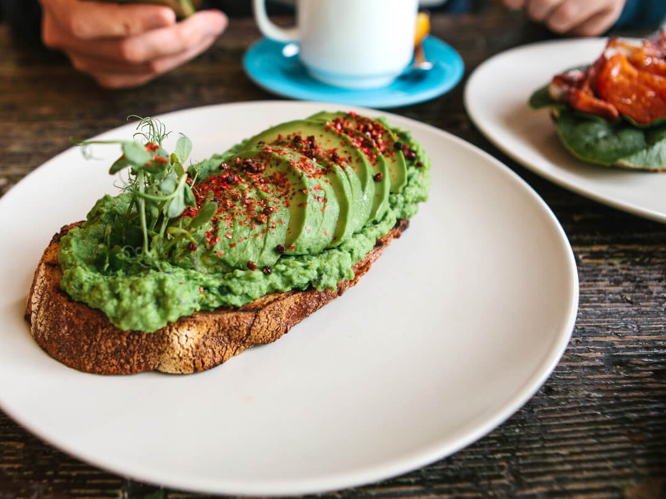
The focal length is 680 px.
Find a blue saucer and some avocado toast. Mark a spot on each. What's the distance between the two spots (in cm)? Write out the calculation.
Blue saucer: pixel (385, 96), depth ~ 48.4 cm
Avocado toast: pixel (224, 244), depth ~ 29.5 cm
Difference across the image ~ 14.7 cm
Depth difference = 48.4 - 29.5 = 18.9 cm
Straight-line distance = sqrt(difference across the image**2 + depth difference**2) = sqrt(14.7**2 + 18.9**2) = 23.9 cm
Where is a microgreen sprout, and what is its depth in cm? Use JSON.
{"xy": [156, 189], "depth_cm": 29.3}
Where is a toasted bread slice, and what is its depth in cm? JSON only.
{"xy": [172, 340], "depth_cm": 28.0}
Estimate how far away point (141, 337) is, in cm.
27.9
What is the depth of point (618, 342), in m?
0.304
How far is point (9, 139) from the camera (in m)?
0.484
